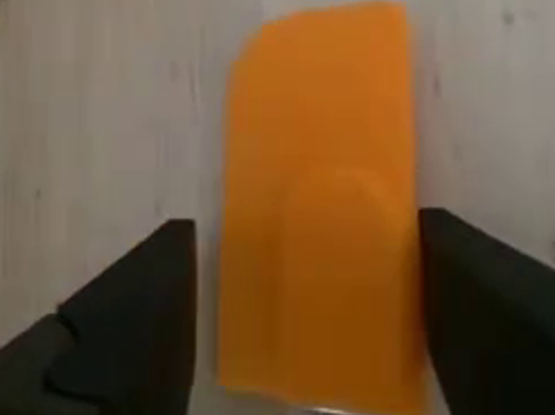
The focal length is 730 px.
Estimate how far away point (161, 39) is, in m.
0.11
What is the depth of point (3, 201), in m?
0.12
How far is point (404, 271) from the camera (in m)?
0.10
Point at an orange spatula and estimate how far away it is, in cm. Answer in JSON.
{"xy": [321, 219], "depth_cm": 9.8}
